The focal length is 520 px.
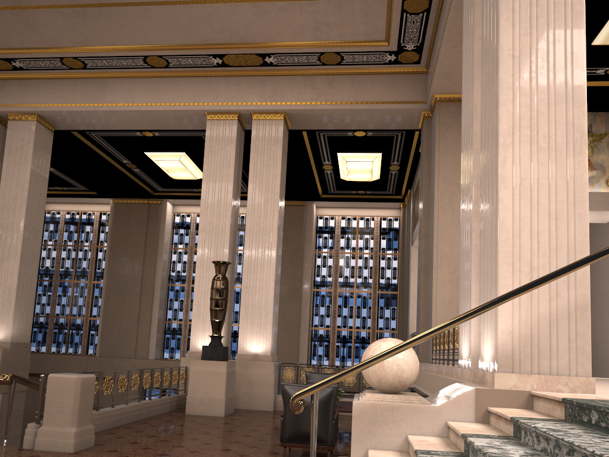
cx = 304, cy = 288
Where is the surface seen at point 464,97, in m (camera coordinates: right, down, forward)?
(1.83, -2.19, 6.00)

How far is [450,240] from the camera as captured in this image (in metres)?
9.96

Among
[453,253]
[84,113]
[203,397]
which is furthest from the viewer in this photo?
[84,113]

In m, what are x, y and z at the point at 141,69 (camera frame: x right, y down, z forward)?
(-3.61, -4.86, 11.62)

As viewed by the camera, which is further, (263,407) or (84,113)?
(84,113)

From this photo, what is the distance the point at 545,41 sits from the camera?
14.4 ft

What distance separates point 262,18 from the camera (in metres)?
9.77

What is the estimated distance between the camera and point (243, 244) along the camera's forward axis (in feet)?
61.8

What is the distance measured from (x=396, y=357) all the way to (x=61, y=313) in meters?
17.8

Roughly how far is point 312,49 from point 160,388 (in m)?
7.22

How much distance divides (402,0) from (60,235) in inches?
609

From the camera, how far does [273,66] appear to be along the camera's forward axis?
1123cm

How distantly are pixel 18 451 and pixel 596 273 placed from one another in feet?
51.3

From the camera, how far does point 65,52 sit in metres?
11.1

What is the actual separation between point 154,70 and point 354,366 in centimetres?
1037

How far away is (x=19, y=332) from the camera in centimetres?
1180

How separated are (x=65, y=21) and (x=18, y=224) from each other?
14.7 ft

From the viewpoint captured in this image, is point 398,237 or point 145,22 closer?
point 145,22

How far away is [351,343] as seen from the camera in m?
17.9

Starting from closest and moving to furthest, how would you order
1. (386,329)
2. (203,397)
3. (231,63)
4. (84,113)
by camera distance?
(203,397)
(231,63)
(84,113)
(386,329)

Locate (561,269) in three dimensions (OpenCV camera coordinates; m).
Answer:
(1.72, -0.13, 3.50)

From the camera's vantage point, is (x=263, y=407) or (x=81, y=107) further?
(x=81, y=107)

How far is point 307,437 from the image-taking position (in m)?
5.71
